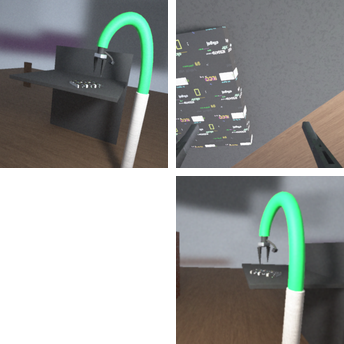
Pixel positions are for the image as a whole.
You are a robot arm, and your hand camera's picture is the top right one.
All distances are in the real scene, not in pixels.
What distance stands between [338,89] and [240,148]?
241 millimetres

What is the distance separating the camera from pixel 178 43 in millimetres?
170

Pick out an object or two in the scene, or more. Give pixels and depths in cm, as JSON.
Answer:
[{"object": "book", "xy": [195, 85], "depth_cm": 19.8}]

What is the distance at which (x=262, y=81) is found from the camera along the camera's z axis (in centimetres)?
21.4

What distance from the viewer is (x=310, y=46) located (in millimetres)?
186

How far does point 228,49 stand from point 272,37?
0.215 ft

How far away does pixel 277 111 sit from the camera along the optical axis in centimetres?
24.1

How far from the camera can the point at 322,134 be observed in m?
1.276

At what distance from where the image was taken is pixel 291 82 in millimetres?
213

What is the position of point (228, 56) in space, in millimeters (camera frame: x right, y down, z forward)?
(-45, -38, 175)

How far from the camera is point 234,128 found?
0.771 feet

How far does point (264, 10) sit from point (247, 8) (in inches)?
0.91

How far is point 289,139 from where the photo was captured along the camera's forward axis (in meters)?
1.333

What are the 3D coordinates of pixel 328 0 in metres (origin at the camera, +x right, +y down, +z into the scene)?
(0.088, -0.107, 0.160)
